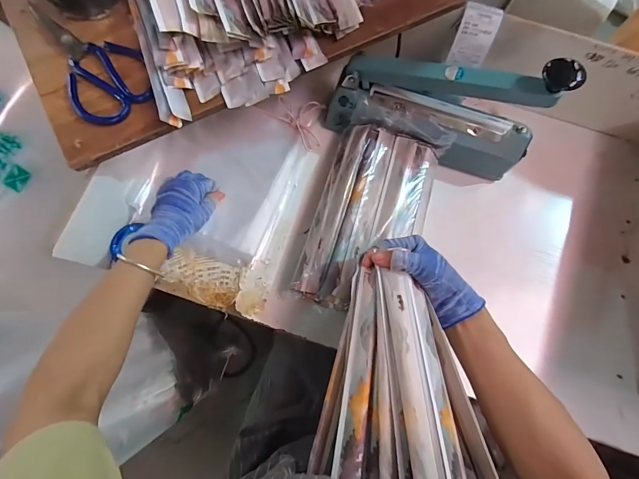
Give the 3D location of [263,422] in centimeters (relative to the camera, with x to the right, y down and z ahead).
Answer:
(-8.1, 26.1, 46.3)

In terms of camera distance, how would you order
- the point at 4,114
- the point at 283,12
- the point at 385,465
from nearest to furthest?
the point at 385,465 < the point at 283,12 < the point at 4,114

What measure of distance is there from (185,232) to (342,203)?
0.220m

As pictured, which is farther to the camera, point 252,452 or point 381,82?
point 381,82

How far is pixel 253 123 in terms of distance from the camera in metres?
0.525

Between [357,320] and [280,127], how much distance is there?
0.336 m

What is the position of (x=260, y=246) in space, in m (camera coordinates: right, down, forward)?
(-0.090, 0.009, 0.484)

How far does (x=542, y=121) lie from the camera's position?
1.870 ft

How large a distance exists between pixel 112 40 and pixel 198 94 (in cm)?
13.1

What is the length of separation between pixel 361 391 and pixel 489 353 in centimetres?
13.8

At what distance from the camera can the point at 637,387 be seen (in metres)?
0.486

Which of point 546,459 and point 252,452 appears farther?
point 252,452

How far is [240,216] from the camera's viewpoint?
493 mm

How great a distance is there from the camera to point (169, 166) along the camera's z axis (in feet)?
1.613

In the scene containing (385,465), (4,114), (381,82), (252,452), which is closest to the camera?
(385,465)

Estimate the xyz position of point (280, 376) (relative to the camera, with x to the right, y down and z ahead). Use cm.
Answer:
(-5.9, 20.7, 49.0)

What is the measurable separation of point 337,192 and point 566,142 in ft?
1.392

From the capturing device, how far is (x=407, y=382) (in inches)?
12.26

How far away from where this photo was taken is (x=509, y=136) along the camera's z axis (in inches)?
18.71

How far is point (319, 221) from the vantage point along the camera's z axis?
1.553 ft

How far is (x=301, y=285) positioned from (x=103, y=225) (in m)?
0.284

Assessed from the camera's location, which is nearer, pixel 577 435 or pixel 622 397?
pixel 577 435

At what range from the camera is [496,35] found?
0.465 m
